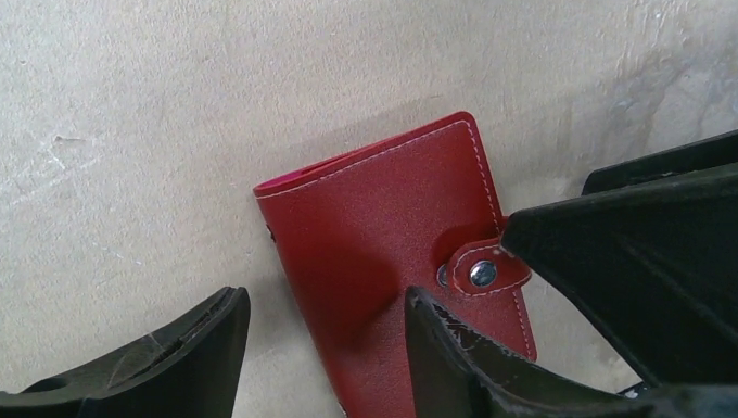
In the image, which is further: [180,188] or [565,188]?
[565,188]

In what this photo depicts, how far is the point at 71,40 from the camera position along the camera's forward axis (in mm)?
135

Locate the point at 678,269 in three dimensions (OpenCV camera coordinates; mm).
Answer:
(71, 14, 108)

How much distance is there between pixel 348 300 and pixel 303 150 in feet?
0.176

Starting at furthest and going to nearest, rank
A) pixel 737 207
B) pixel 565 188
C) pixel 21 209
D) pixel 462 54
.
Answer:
pixel 565 188 > pixel 462 54 > pixel 21 209 > pixel 737 207

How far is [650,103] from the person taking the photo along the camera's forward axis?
0.632ft

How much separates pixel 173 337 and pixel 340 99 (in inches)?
3.80

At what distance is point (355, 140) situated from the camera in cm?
16.4

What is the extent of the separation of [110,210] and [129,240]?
12 mm

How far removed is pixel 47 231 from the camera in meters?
0.143

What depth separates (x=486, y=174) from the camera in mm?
161

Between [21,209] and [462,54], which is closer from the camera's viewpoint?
[21,209]

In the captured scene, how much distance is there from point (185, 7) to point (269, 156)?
0.172ft

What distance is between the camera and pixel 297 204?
149 millimetres

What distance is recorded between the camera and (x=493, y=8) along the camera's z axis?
16.8 centimetres

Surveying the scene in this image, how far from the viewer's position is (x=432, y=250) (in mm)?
161

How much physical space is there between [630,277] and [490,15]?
0.333 ft

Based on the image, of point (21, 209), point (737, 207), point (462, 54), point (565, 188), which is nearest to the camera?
point (737, 207)

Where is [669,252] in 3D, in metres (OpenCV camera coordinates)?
(0.069, 0.010, 0.109)

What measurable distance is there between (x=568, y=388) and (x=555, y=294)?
0.450 ft

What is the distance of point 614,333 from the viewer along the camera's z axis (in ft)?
0.401

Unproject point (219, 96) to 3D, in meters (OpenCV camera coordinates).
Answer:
(-0.049, -0.036, 0.149)

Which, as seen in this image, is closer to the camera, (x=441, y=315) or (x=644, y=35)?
(x=441, y=315)
